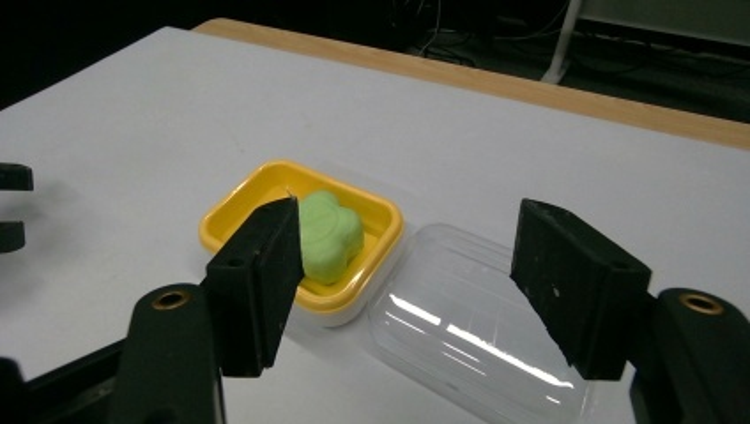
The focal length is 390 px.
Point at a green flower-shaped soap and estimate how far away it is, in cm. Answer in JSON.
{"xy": [331, 234], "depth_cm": 24.1}
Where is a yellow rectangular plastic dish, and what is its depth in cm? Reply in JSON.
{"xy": [282, 179], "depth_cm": 30.9}
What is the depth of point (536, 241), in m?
0.092
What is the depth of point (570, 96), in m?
0.412
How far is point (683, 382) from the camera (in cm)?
5.3
